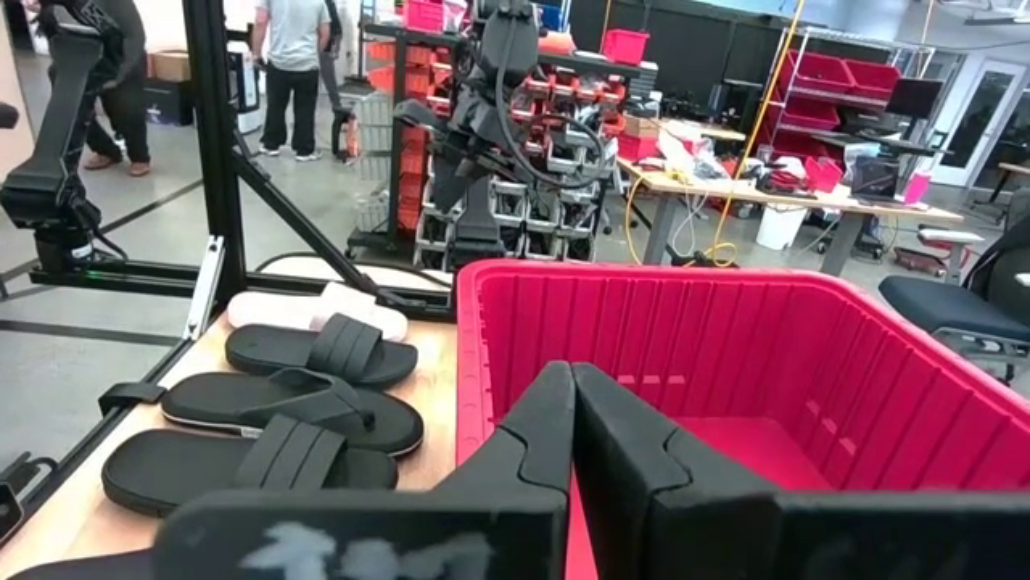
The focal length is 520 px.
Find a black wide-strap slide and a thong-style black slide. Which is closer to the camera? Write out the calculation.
Black wide-strap slide: at (345, 352), depth: about 63.9 cm
Thong-style black slide: at (227, 401), depth: about 56.5 cm
Compare the depths: 56.5 < 63.9
Closer: thong-style black slide
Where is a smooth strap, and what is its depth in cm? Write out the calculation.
Location: (292, 456)
Opposite edges: (251, 448), (327, 473)
Size in the image = sqrt((327 - 251)^2 + (473 - 448)^2) = 80 px
True size: about 7.3 cm
Depth = focal length * true size / size in the image = 520 * 7.3 / 80 = 47.5 cm
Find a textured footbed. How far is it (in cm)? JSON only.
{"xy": [169, 466], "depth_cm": 46.5}
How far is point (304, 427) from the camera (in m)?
0.498
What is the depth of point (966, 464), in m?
0.420
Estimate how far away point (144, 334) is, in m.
2.056
